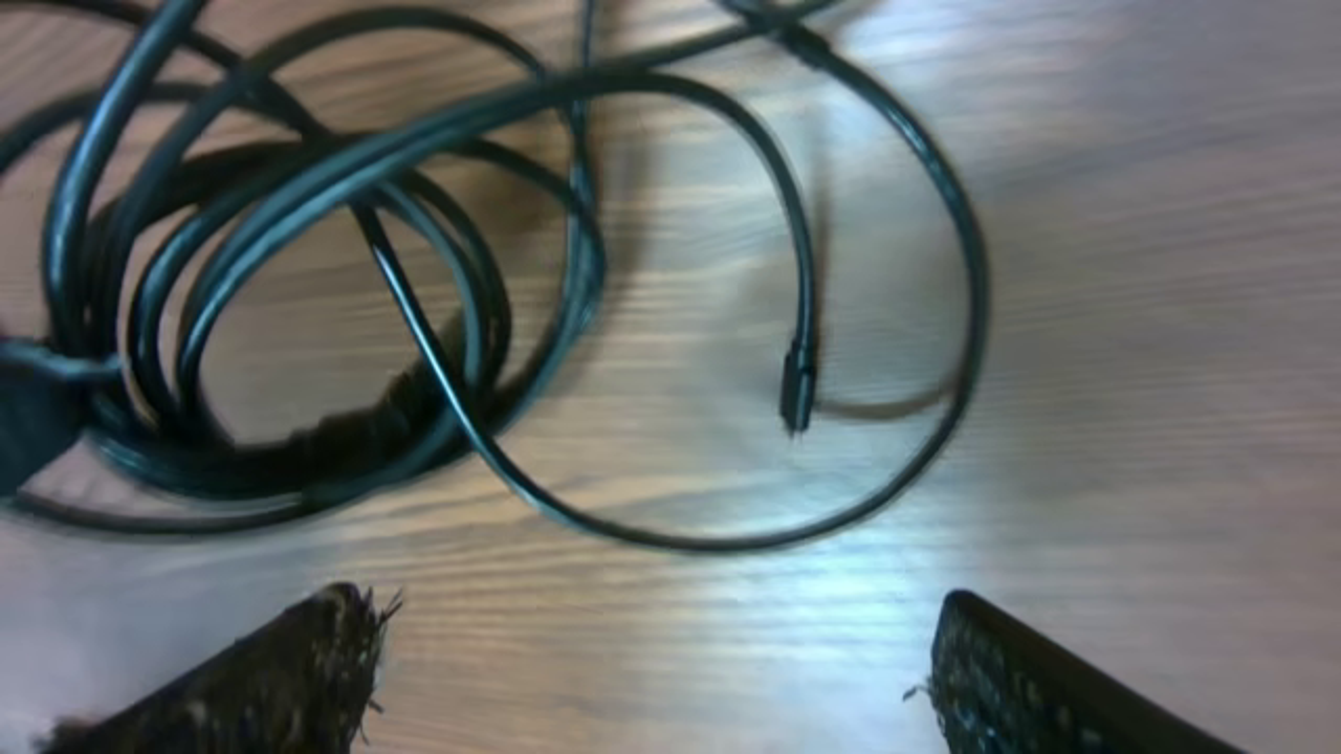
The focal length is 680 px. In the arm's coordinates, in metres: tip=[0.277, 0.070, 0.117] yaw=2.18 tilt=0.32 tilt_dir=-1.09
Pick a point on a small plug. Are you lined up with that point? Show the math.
Small plug: at (799, 367)
Where the gripper would land: (798, 339)
Gap right in the picture ≈ 0.001 m
Gap up in the picture ≈ -0.009 m
Picture right, in the arm's axes = (cos(yaw), sin(yaw)) = (cos(2.18), sin(2.18)) = (-0.572, 0.820)
Picture up, in the arm's axes = (-sin(yaw), cos(yaw)) = (-0.820, -0.572)
Move = gap right × picture right + gap up × picture up = 0.001 × (-0.572, 0.820) + (-0.009) × (-0.820, -0.572) = (0.007, 0.006) m
Target = tip + move = (0.277, 0.070) + (0.007, 0.006) = (0.284, 0.076) m
Length of the move = √(0.007² + 0.006²) = 0.009 m
Lined up (within 0.02 m)? 0.009 < 0.02, so yes
